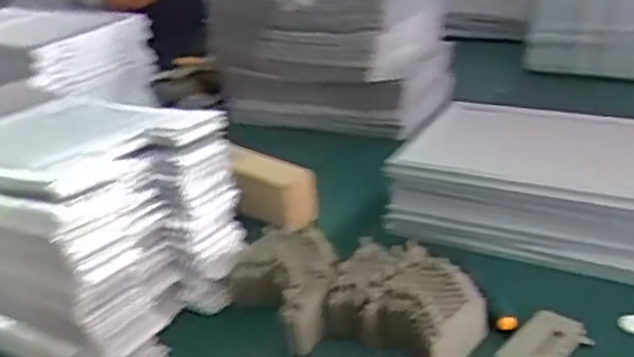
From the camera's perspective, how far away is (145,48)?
3.998ft

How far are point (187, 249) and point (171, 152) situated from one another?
0.100 meters

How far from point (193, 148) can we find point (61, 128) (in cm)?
15.8

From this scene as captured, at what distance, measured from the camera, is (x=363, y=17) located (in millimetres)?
1039

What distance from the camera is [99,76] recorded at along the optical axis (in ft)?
4.138

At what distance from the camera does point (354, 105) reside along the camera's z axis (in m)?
1.099

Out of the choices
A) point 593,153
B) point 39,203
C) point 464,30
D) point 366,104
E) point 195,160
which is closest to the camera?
point 39,203

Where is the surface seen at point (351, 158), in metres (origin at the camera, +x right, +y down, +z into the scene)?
(0.052, -0.031, 1.134)

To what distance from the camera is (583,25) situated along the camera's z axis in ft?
4.124

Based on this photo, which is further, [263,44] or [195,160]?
[263,44]

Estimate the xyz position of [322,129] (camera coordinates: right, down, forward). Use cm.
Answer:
(0.8, -7.5, 114.1)

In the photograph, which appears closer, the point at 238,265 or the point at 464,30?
the point at 238,265

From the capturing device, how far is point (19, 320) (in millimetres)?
700

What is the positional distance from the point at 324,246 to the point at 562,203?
24.5 cm

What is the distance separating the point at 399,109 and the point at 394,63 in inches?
2.74

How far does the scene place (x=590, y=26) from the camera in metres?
1.254

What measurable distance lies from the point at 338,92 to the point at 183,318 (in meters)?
0.461

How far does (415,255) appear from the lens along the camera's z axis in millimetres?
727

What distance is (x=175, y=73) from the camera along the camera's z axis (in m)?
1.276

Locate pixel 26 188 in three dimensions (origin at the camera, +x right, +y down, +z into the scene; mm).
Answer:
(-236, 8, 614)

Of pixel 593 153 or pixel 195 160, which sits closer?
pixel 195 160

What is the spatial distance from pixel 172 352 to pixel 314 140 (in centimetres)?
51.2

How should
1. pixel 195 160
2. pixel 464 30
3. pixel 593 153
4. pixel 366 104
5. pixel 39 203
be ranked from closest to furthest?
1. pixel 39 203
2. pixel 195 160
3. pixel 593 153
4. pixel 366 104
5. pixel 464 30
